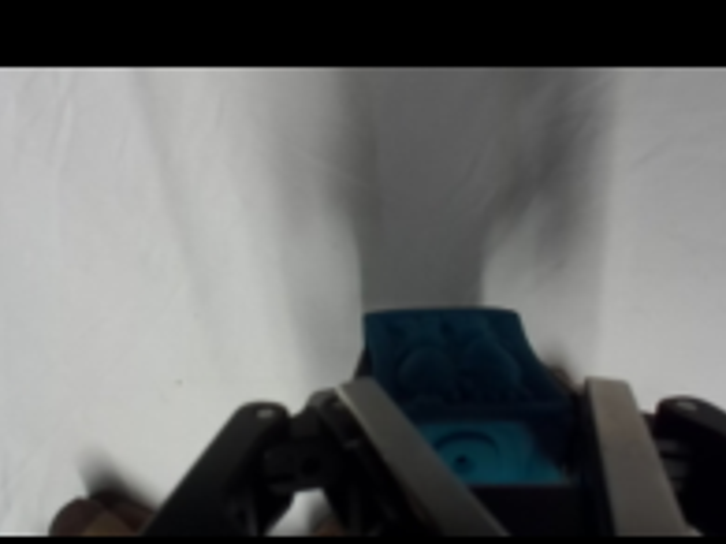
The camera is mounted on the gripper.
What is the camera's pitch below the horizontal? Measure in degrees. 72
